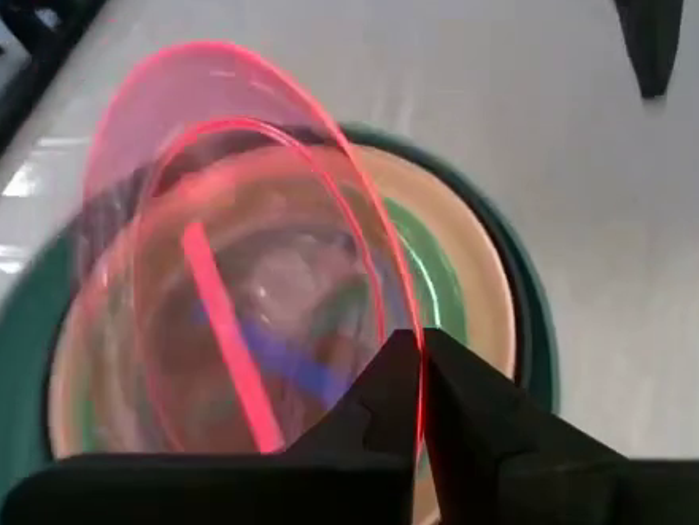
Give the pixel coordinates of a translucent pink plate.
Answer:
(235, 271)

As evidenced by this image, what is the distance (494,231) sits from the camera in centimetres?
20.6

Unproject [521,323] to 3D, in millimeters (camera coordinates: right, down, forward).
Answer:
(63, 22, 185)

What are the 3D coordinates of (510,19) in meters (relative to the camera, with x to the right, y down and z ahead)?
(0.106, -0.159, 0.331)

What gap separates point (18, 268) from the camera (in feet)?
1.03

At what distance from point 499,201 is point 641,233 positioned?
0.07m

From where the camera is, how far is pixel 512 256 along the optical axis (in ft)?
0.66

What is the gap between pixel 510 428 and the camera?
2.52 inches

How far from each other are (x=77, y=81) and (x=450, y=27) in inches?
11.16

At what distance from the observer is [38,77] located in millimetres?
398

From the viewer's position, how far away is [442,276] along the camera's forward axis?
0.20 meters

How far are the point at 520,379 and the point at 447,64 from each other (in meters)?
0.22

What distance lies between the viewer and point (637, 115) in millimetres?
274

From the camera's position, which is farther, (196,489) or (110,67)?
(110,67)

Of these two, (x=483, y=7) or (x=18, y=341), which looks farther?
(x=483, y=7)

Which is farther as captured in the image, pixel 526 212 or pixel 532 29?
pixel 532 29

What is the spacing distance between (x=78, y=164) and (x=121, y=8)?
0.17 m

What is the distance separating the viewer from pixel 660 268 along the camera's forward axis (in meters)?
0.23
